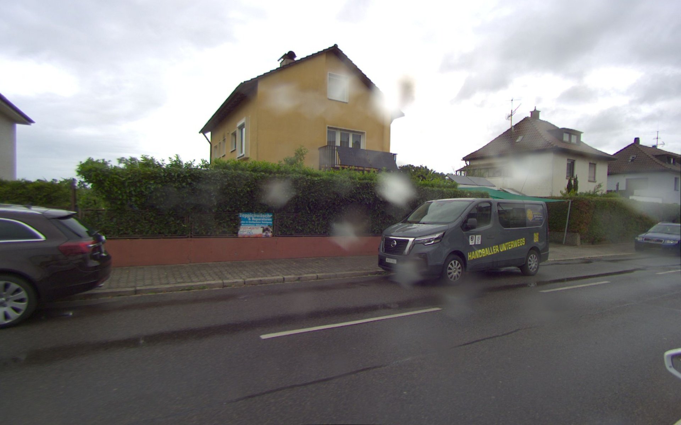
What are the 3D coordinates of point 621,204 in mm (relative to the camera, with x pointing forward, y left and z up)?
(20401, -16245, 592)

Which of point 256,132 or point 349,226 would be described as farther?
point 256,132

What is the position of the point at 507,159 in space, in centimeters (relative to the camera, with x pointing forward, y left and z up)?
(2999, -1411, 459)

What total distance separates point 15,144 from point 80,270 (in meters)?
23.9

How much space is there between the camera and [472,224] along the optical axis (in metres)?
7.78

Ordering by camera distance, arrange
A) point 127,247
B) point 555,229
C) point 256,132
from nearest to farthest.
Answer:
point 127,247 → point 256,132 → point 555,229

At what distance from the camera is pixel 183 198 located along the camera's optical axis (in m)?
8.54

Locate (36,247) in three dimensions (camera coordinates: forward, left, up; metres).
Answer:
(4.58, 4.02, -0.40)

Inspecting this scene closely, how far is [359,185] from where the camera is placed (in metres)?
11.0

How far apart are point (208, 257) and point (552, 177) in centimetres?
2762

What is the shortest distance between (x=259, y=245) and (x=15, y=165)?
21630mm

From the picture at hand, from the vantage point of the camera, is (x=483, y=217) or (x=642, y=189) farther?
(x=642, y=189)

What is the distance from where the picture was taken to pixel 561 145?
88.9 ft

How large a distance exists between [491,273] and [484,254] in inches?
45.6

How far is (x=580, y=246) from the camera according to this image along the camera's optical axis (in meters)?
17.2

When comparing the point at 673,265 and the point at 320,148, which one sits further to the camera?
the point at 320,148

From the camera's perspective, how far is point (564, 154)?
28.4 m

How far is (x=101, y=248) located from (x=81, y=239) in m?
0.59

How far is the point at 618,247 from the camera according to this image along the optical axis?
17.4 meters

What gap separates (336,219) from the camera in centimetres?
1102

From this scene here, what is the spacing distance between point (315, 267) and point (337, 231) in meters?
2.47

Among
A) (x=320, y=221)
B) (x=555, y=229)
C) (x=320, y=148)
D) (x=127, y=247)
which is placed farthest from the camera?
(x=555, y=229)

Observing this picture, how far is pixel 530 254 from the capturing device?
9.27 metres
